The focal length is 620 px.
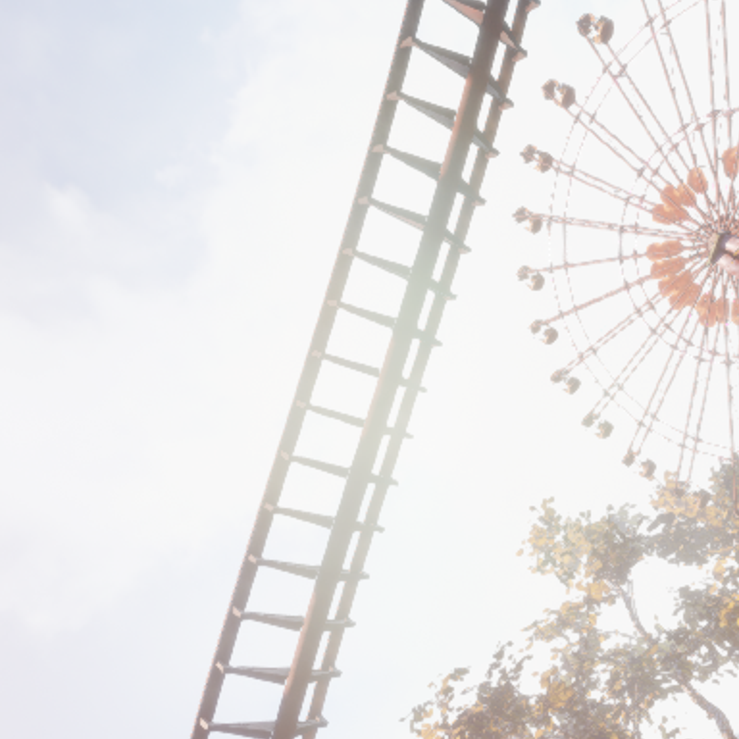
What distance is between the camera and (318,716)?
36.3 ft

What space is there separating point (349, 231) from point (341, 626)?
276 inches

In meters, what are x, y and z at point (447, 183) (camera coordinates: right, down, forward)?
(1.37, -3.04, 10.53)

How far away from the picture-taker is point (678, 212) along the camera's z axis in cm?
4740

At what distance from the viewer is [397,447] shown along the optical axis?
11780 millimetres

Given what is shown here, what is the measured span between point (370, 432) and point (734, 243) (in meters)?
40.8

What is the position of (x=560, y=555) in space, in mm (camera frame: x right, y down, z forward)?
(22369, 21598, 67391)

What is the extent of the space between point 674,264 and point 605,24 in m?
19.1

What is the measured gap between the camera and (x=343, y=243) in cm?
1085

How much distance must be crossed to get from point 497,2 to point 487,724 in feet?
143

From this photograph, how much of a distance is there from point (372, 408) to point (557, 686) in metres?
43.8

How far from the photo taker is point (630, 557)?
55830mm

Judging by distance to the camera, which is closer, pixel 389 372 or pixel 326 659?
pixel 389 372

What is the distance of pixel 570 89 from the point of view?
52716mm

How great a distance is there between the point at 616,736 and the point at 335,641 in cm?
4094

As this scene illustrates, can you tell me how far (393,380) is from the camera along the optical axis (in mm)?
10455

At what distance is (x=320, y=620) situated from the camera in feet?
33.1

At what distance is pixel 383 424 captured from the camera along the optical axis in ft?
34.3

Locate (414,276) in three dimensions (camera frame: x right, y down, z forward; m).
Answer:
(0.83, -1.52, 10.54)
